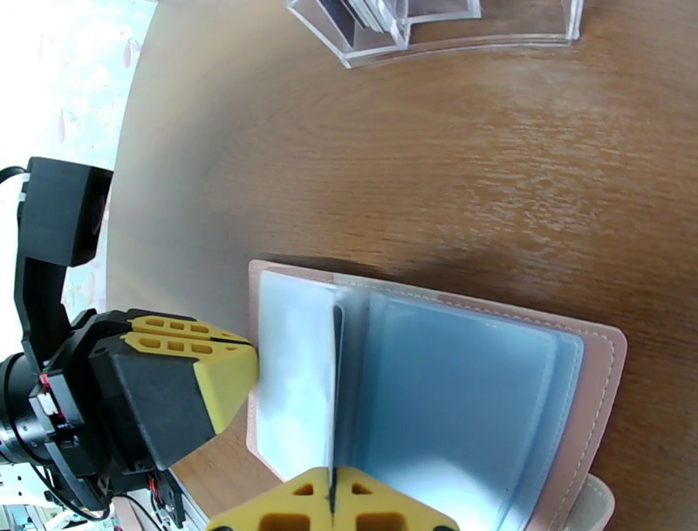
What two moves in the plane at right angles to the fingers would put the TCP in line with the pink card holder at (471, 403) (mm)? Format: JSON Positive means right and down.
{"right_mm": 36, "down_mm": -8}
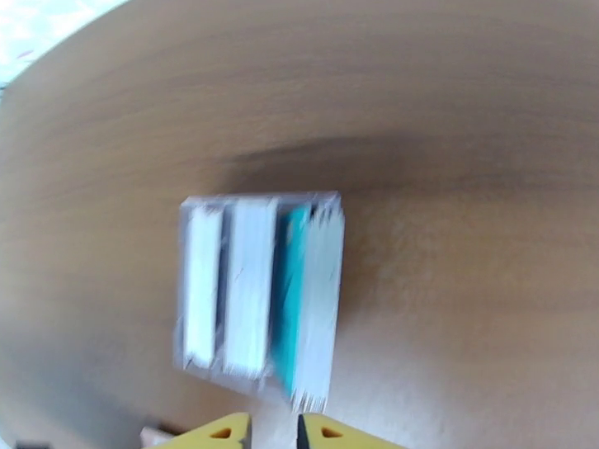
What two moves in the plane at right angles to the fingers would put the TCP in line with the teal credit card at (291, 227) (mm)? Format: JSON Use signs: + is right and down.
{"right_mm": -1, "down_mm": -16}
